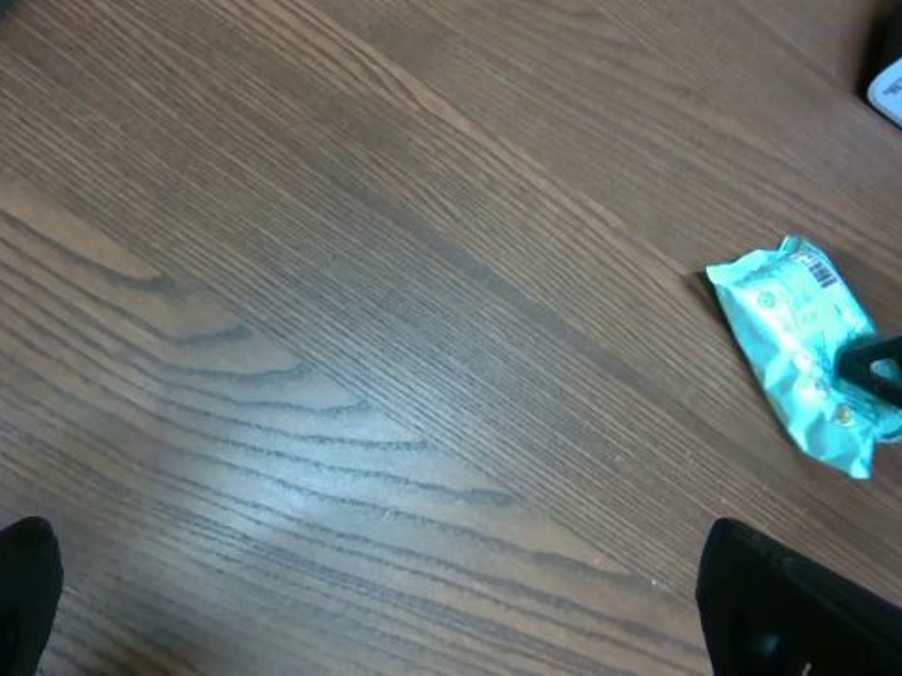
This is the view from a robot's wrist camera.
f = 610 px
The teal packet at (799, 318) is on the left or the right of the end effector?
right
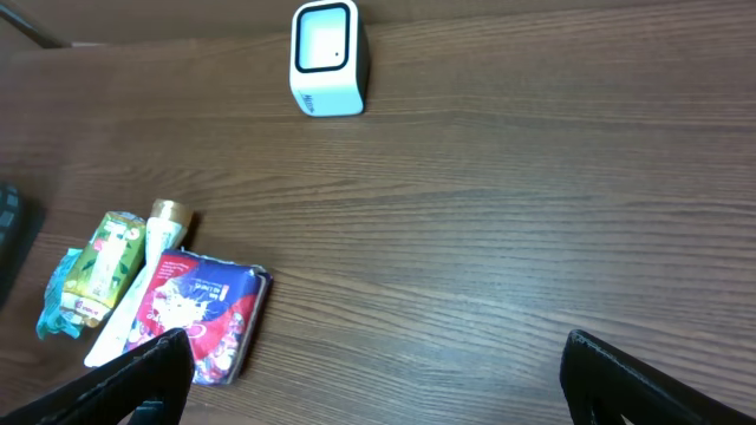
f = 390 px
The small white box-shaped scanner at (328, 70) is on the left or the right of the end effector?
left
